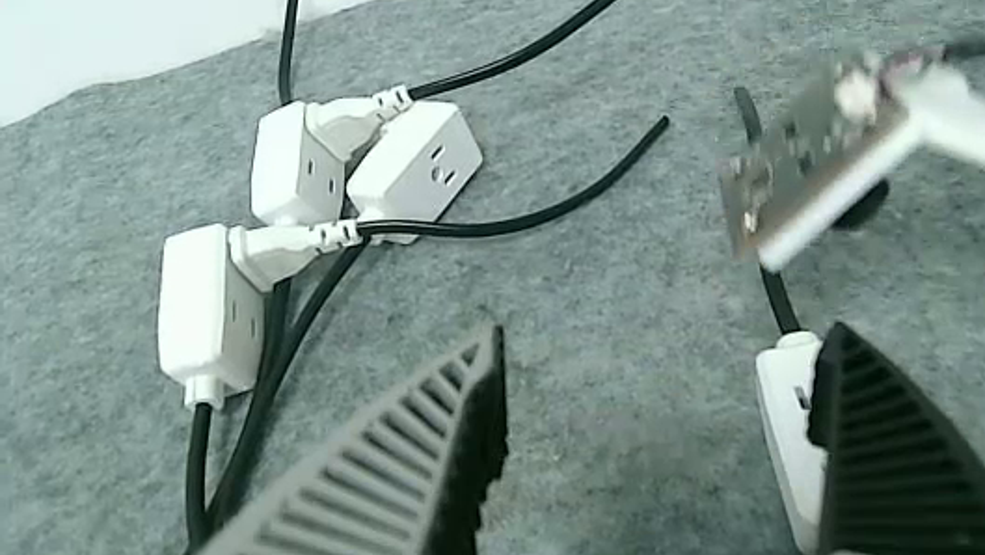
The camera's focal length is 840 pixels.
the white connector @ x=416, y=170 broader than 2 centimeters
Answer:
Yes.
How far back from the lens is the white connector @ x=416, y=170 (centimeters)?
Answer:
29.1 centimeters.
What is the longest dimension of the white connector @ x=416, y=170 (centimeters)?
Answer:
5.0 centimeters.
